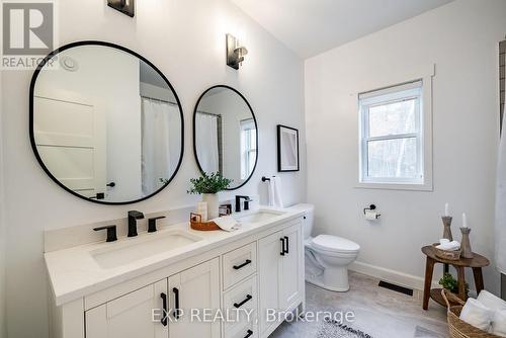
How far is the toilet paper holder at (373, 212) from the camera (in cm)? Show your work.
Opposite edges: (368, 205), (376, 219)
Real span ≈ 18.0 cm
Apparent span = √((376 − 368)² + (219 − 205)²) = 16 px
Focal length ≈ 210 px
Distance = focal length × real span ÷ apparent span = 210 × 18.0 ÷ 16 = 236.2 cm
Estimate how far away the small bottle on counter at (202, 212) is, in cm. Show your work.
Opposite edges: (202, 201), (202, 221)
Real span ≈ 12.6 cm
Apparent span = 221 − 201 = 20 px
Distance = focal length × real span ÷ apparent span = 210 × 12.6 ÷ 20 = 132.3 cm
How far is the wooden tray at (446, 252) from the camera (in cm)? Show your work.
Opposite edges: (434, 251), (460, 253)
Real span ≈ 20.1 cm
Apparent span = √((460 − 434)² + (253 − 251)²) = 26 px
Distance = focal length × real span ÷ apparent span = 210 × 20.1 ÷ 26 = 162.3 cm
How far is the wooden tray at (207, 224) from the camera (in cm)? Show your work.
Opposite edges: (189, 225), (220, 227)
Real span ≈ 18.5 cm
Apparent span = √((220 − 189)² + (227 − 225)²) = 31 px
Distance = focal length × real span ÷ apparent span = 210 × 18.5 ÷ 31 = 125.3 cm
